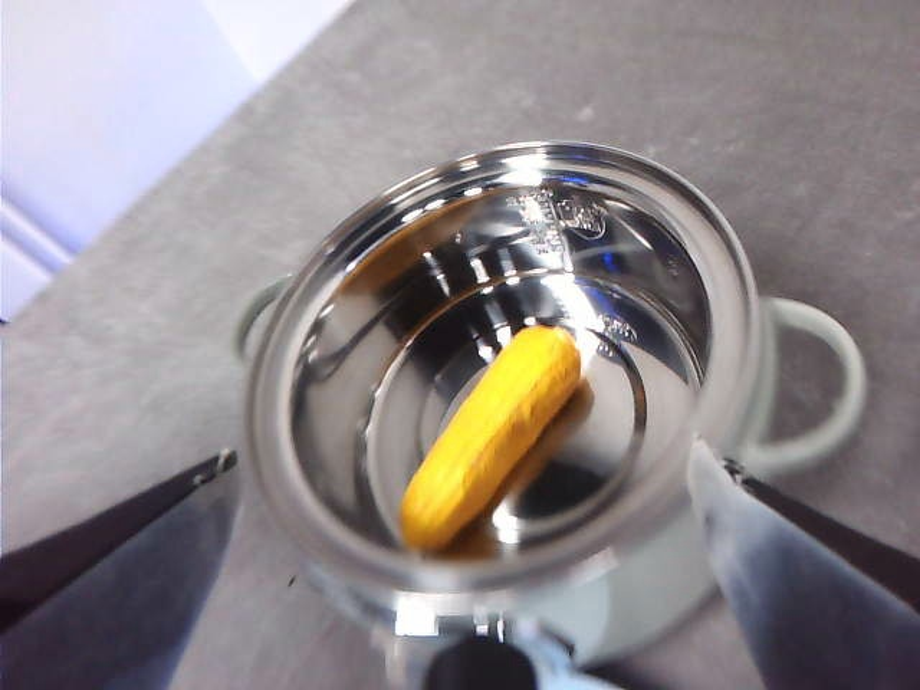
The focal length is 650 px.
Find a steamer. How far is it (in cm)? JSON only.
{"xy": [498, 368], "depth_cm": 33.9}
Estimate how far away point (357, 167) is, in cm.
62.5
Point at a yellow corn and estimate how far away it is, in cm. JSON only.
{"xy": [489, 431], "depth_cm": 32.1}
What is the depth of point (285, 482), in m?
0.29
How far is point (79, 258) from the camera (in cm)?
69.3
